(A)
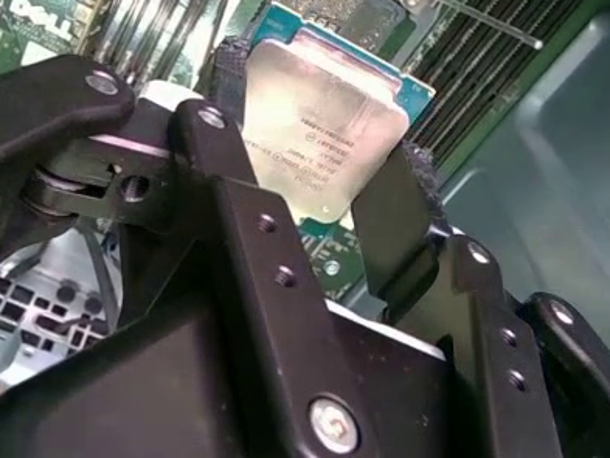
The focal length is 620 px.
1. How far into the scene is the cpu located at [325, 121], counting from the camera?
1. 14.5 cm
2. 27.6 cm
1
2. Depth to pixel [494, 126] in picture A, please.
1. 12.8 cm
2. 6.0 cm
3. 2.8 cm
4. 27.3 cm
4
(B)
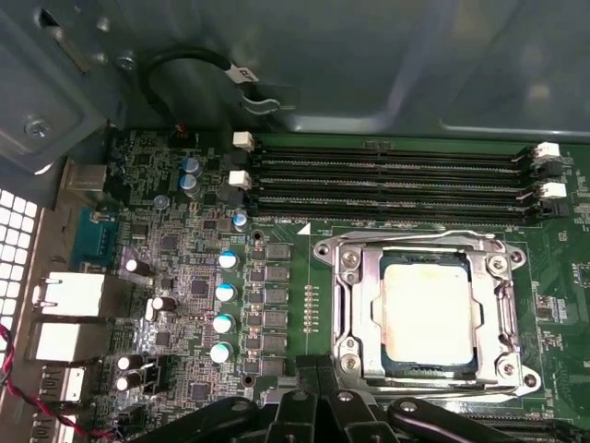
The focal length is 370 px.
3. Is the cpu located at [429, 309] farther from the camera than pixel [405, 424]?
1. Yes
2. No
1
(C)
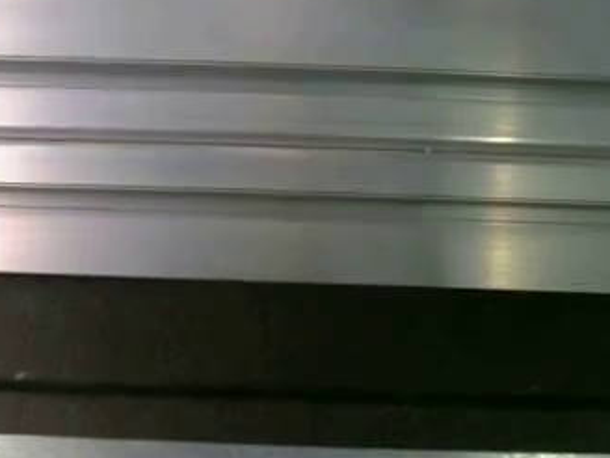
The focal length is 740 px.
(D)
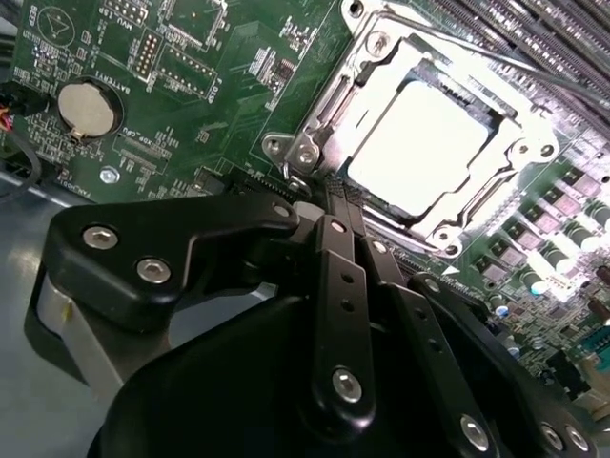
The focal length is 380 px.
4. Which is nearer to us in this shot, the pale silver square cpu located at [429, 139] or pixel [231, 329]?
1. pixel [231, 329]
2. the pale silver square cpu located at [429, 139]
1
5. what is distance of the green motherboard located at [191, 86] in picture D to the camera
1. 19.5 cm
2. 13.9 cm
2
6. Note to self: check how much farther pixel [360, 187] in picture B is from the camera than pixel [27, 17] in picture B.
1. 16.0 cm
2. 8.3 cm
2
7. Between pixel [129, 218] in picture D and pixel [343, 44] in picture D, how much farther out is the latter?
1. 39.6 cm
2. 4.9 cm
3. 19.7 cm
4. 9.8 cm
2
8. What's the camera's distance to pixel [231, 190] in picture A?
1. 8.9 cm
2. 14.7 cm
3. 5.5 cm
1
